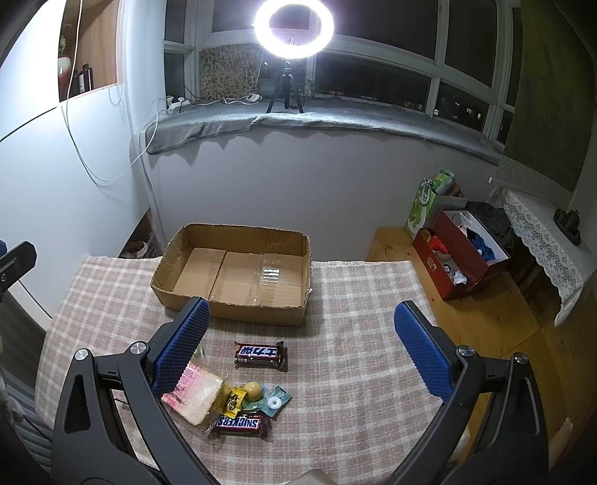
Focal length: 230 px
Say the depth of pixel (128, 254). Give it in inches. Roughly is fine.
It's about 29 in away.
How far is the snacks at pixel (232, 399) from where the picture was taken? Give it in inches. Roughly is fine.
9 in.
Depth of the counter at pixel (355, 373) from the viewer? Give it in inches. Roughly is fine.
The depth is 11 in.
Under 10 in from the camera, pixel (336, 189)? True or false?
false
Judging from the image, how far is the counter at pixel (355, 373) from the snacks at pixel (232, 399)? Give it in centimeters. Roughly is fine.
18 cm
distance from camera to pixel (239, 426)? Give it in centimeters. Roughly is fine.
21 cm, roughly.
